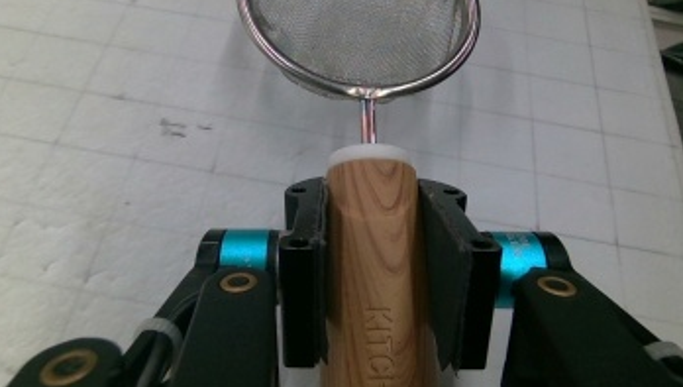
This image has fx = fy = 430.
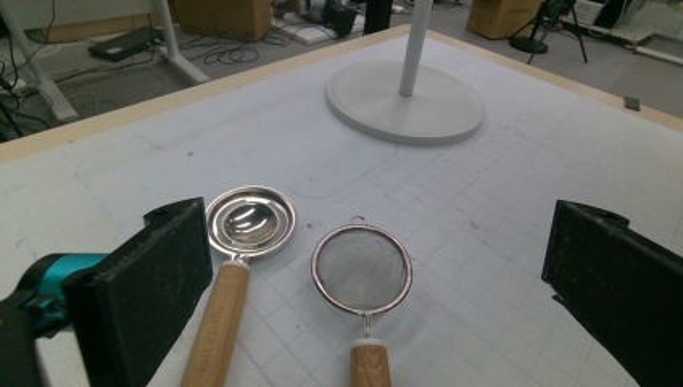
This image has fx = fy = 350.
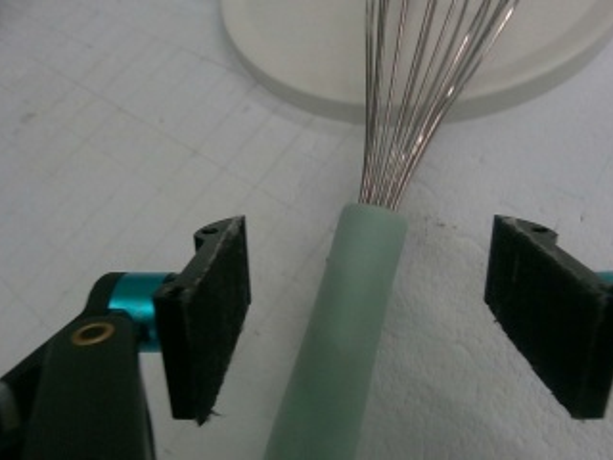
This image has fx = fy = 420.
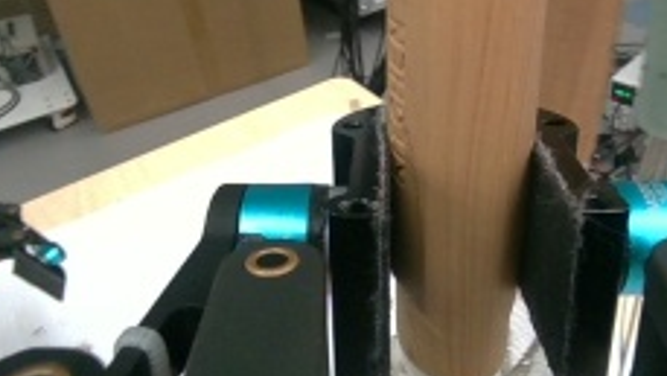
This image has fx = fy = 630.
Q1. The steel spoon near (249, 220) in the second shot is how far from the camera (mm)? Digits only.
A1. 279

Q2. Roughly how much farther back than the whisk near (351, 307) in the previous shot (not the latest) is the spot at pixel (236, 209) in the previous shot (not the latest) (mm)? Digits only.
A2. 54

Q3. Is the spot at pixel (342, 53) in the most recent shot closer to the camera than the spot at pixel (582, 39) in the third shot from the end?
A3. yes

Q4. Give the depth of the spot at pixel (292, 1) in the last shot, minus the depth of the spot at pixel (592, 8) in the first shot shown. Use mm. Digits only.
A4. 1945

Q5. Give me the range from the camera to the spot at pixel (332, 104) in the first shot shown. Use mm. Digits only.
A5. 137

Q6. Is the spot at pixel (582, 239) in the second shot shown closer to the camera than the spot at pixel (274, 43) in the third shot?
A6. yes

